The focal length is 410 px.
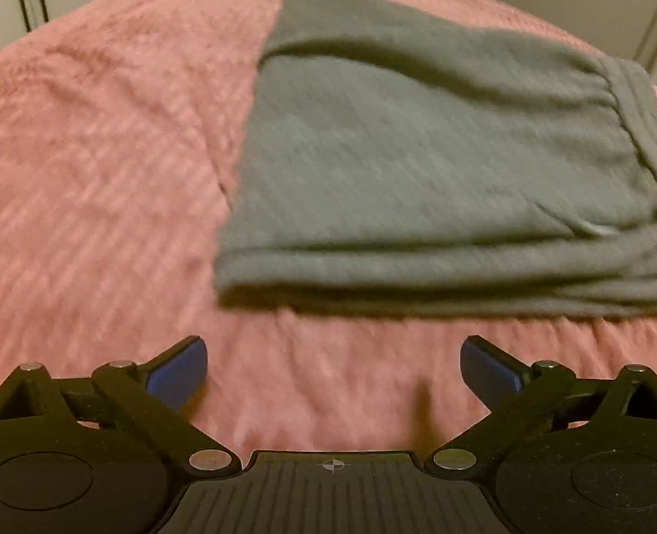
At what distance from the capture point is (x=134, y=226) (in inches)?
9.00

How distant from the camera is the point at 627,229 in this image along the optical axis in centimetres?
21.2

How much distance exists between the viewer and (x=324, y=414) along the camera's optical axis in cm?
18.4

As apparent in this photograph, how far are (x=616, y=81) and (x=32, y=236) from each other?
0.437m

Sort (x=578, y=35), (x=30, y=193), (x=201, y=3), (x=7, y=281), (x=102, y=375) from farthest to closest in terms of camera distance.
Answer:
(x=578, y=35) > (x=201, y=3) > (x=30, y=193) > (x=7, y=281) > (x=102, y=375)

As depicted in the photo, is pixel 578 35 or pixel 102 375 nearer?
pixel 102 375

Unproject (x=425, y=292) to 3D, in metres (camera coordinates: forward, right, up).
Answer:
(0.208, 0.049, -0.013)

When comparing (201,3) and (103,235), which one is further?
(201,3)

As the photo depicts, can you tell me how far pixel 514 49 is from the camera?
10.12 inches

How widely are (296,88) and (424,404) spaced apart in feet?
0.681

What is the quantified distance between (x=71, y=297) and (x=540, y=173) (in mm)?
278

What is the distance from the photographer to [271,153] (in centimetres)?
22.6

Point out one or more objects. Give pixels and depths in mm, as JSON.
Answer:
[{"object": "pink ribbed bedspread", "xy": [53, 205], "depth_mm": 226}, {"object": "grey pants", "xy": [441, 162], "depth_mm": 210}]

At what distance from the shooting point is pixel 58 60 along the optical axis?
12.25 inches

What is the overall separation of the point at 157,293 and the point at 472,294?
0.167 m

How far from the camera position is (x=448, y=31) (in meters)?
0.258

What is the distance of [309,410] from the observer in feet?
0.606

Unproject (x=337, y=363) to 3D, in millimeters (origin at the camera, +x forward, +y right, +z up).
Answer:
(200, 4, -47)
